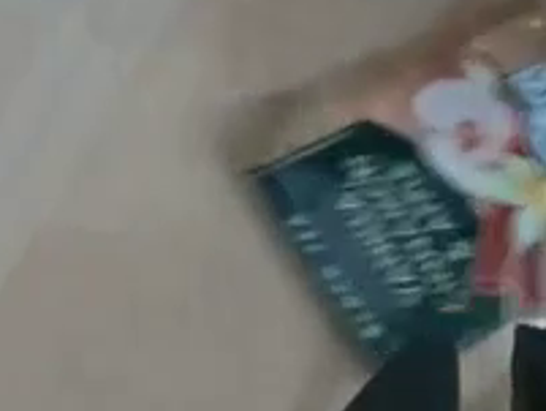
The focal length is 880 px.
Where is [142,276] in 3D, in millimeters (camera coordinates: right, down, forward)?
(-20, 11, 140)

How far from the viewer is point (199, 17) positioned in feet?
0.534

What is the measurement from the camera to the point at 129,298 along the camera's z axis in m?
0.138

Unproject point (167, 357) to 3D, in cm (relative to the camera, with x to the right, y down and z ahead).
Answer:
(-1.5, 2.3, 13.5)

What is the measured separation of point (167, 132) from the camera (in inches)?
5.97

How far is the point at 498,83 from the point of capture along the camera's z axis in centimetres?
16.8

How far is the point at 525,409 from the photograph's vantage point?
0.092m

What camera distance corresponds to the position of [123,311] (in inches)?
5.40

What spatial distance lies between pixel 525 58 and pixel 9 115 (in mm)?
97

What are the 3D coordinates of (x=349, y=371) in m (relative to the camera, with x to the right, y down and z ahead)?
(0.012, 0.026, 0.139)

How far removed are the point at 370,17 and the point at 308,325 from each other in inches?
2.52

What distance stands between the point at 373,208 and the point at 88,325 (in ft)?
0.163

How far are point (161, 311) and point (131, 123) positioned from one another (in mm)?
33

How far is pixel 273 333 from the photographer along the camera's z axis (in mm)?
140

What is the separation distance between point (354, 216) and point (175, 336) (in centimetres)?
3.5

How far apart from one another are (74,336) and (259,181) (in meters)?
0.038

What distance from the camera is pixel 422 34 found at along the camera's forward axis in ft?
0.560

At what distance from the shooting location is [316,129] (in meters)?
0.157
